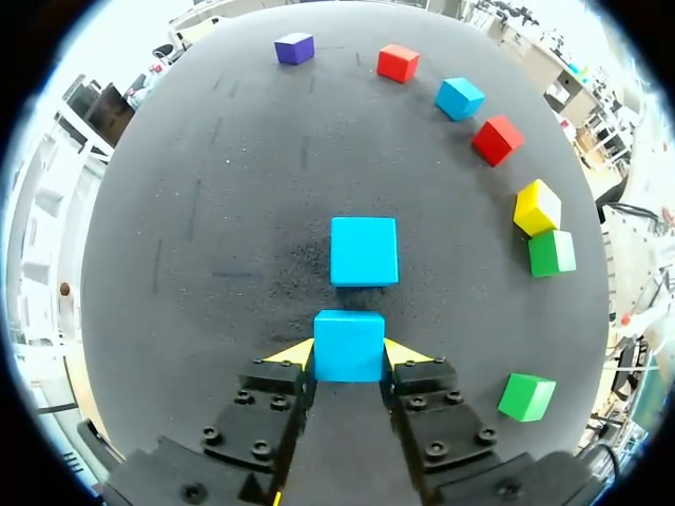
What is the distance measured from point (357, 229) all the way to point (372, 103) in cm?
13.0

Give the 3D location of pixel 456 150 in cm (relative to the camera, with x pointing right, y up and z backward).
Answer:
(8.6, 8.6, -14.7)

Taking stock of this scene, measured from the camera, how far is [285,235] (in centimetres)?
12.9

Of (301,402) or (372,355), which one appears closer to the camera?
(301,402)

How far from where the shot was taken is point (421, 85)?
0.164 meters

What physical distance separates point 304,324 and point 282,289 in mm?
24

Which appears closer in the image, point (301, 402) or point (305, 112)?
point (301, 402)

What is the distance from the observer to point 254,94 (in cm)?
15.6

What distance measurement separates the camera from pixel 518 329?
0.397ft

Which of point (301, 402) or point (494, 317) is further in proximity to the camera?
point (494, 317)

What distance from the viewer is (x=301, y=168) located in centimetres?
13.9

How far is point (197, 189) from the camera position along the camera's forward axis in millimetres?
135

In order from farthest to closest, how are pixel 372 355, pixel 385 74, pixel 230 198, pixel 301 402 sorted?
pixel 385 74, pixel 230 198, pixel 372 355, pixel 301 402

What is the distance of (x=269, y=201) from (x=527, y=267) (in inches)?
7.66

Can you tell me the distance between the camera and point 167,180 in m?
0.136

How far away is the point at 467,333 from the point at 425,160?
12.2cm

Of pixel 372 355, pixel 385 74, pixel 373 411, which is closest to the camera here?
pixel 372 355

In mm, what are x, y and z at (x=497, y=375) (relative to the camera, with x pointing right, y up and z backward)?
(106, -83, -114)

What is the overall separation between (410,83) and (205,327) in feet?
0.886

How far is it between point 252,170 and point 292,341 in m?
0.117

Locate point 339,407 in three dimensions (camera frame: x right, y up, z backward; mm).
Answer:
(-5, -88, -110)

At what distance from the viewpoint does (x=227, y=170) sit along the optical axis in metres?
0.138

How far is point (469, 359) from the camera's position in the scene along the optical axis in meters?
0.117
